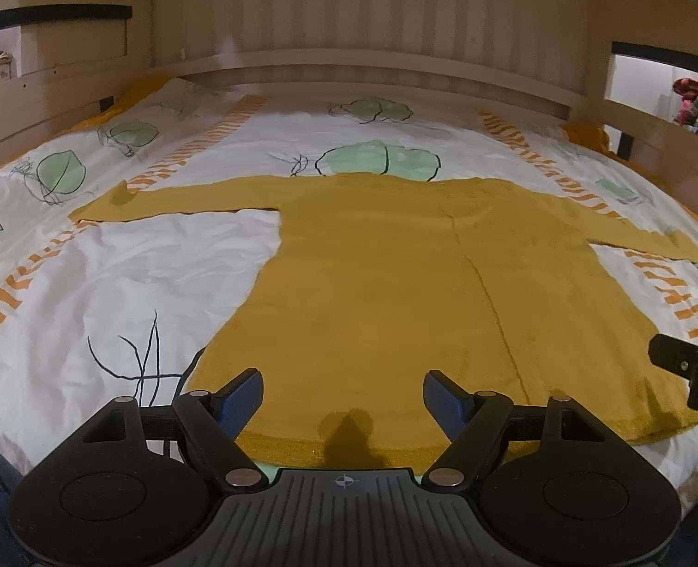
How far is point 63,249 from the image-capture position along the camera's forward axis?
0.318 m

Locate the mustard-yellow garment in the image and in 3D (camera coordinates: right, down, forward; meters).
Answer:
(417, 284), at (0.061, 0.001, 0.304)

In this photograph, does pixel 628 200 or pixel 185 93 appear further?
pixel 185 93

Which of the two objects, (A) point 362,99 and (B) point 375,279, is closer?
(B) point 375,279

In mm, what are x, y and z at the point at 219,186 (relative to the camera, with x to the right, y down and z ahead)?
(-203, -154, 502)

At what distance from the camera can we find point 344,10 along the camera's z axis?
103.4 centimetres

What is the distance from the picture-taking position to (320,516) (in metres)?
0.049

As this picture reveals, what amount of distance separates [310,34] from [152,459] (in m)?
1.462

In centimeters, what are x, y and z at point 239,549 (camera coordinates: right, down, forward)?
(-1.7, 4.2, 4.0)

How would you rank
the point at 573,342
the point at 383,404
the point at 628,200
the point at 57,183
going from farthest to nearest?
the point at 628,200 > the point at 57,183 > the point at 573,342 > the point at 383,404

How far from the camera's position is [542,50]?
1044mm

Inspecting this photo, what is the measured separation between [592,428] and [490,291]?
24.6 centimetres

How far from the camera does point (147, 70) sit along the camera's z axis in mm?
1075

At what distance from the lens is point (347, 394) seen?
0.676ft

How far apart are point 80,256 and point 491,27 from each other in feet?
5.036

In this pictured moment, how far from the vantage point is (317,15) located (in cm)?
104.4

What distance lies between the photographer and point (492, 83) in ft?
3.721

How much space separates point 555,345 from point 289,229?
29.9 centimetres
